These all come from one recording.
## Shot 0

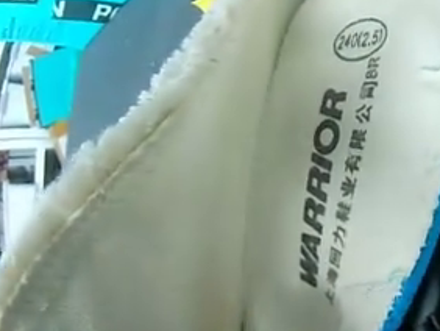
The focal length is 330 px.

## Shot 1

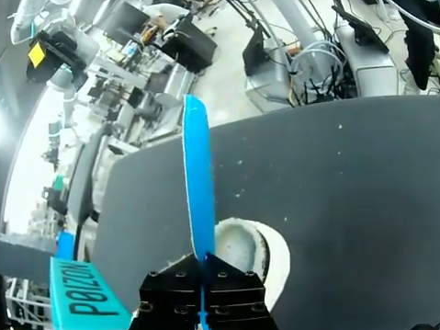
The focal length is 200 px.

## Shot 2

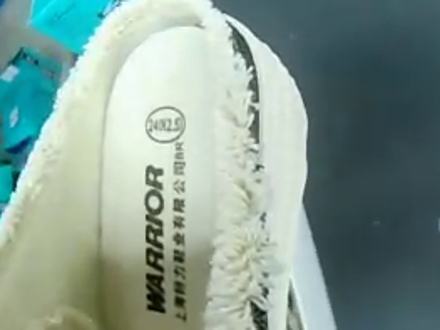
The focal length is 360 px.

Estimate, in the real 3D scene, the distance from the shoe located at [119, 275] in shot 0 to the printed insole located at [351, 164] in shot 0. 6.2 cm
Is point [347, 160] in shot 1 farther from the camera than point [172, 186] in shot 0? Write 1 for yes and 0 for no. 1
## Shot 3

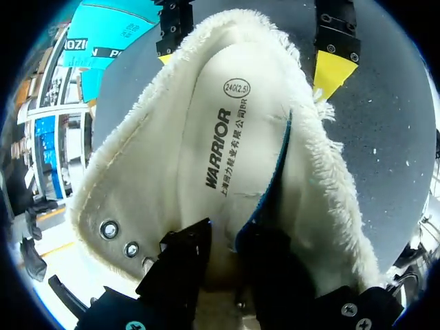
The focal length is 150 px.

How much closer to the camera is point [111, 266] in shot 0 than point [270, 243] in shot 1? 7.2 cm
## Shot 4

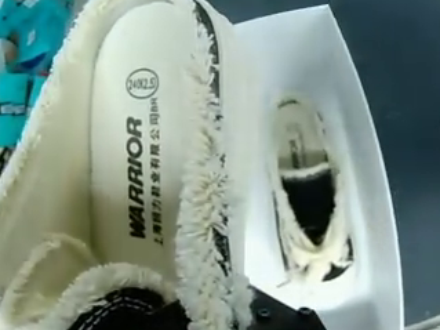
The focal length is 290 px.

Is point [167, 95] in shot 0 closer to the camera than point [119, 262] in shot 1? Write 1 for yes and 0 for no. 1
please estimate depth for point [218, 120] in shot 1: 151.8 cm
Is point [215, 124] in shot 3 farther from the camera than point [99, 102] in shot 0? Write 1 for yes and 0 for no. 0
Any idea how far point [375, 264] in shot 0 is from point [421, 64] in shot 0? 5.0 cm
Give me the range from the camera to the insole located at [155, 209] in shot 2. 13.8 cm
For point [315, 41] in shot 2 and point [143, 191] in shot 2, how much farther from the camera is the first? 32.1 cm
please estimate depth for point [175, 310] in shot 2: 13.4 cm
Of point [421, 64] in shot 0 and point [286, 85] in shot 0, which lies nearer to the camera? point [421, 64] in shot 0
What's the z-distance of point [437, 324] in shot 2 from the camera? 30.0 cm
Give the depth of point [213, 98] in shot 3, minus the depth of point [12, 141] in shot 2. -156.5 cm
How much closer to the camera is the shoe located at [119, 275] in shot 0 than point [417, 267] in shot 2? 25.6 cm
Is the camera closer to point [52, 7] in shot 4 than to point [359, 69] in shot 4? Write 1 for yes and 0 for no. 0
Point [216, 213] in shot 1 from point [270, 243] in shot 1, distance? 10.1 cm
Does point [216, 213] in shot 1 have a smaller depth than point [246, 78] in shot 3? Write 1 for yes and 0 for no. 0
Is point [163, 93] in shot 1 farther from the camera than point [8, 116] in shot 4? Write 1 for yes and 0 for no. 1
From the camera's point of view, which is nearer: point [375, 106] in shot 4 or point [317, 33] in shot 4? point [317, 33] in shot 4
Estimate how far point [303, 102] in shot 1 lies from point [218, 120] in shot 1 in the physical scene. 74.4 cm
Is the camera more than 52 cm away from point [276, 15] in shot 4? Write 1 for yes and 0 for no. 0
